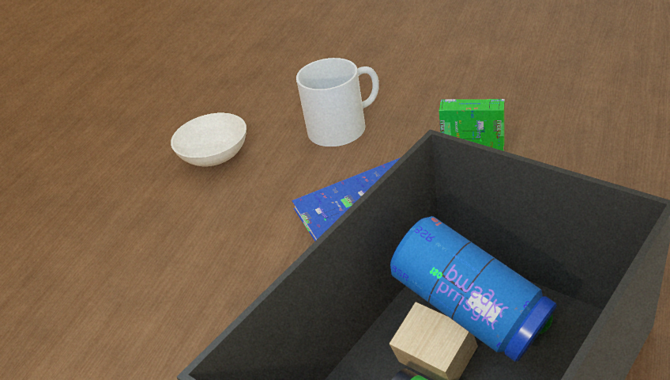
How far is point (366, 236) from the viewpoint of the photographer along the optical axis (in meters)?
0.739

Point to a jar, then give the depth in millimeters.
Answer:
(472, 287), 672 millimeters

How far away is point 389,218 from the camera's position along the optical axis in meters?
0.767

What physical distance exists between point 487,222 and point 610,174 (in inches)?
9.47

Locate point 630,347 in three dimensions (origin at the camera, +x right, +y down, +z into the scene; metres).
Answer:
(0.277, 0.148, 0.682)

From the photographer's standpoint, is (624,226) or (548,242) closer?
(624,226)

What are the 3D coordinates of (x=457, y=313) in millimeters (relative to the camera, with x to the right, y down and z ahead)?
(115, 116, 683)

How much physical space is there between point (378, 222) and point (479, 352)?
0.173m

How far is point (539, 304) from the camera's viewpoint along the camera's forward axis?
26.10 inches

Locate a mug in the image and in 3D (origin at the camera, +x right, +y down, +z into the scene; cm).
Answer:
(336, 104), at (0.3, -12.2, 104.3)

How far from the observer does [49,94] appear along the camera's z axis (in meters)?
1.350

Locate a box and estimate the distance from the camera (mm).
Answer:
[474,120], 992 mm

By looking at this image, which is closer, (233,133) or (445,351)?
(445,351)

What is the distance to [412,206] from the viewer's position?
0.799 meters

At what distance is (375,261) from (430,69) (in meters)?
0.541

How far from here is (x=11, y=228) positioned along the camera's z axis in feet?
3.439

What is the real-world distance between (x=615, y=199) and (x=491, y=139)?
1.103 feet

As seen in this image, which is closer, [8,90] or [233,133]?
[233,133]

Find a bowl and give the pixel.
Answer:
[209,138]

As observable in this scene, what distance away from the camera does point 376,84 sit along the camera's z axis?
1107 millimetres

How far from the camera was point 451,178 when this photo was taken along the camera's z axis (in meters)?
0.806
